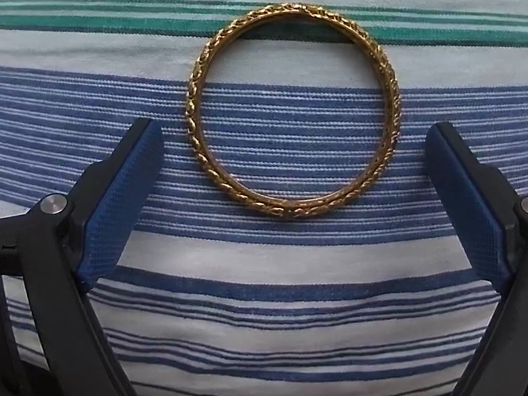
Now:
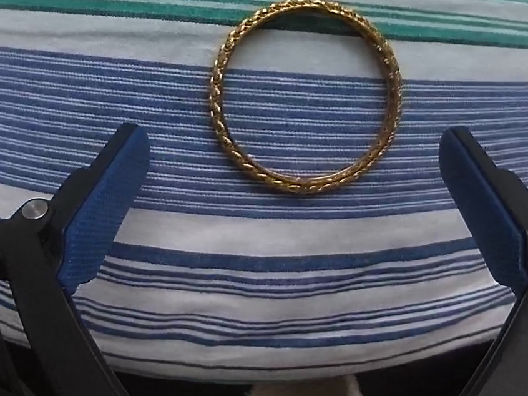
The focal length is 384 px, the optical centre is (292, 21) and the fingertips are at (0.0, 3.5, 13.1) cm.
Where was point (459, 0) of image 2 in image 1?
out of view
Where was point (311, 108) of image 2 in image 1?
[297, 123]
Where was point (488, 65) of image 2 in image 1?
[503, 68]
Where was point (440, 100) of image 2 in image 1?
[448, 110]
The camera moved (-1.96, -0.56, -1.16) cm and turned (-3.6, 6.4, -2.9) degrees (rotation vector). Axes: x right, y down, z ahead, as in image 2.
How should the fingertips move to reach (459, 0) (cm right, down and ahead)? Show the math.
Match in image 1: out of view, so can't triangulate
Depth ≈ 14.6 cm
Right of the camera ≈ 6.8 cm
Down from the camera ≈ -0.9 cm
From the fingertips = (right, down, depth) − fingertips = (6.8, -0.9, 14.6) − (0.0, 3.5, 13.1) = (6.8, -4.4, 1.5) cm
Would closing now pinch that exact spot? no
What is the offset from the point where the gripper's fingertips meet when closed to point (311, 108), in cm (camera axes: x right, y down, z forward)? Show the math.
Match in image 1: (297, 123)
Lens distortion: small
Without the rotation = (297, 123) rotated by (3.6, -6.4, 2.9) degrees = (250, 97)
Disparity in x = 250 − 311 = -61 px
Pixels from centre = 250 − 292 = -42 px
Depth = (focal length × move right − pixels from centre × move ahead) ÷ disparity = (384 × (-1.96) − (-42) × (-1.16)) ÷ (-61) = (-752.64 − 48.72) ÷ (-61) = -801.36 ÷ (-61) = 13.1 cm
Right of the camera = (x − centre x) × depth ÷ focal length = (311 − 292) × 13.1 ÷ 384 = 0.6 cm
Down from the camera = (y − centre y) × depth ÷ focal length = (108 − 21) × 13.1 ÷ 384 = 3.0 cm
From the fingertips = (right, down, depth) − fingertips = (0.6, 3.0, 13.1) − (0.0, 3.5, 13.1) = (0.6, -0.5, 0.0) cm
Would closing now pinch that exact spot? yes
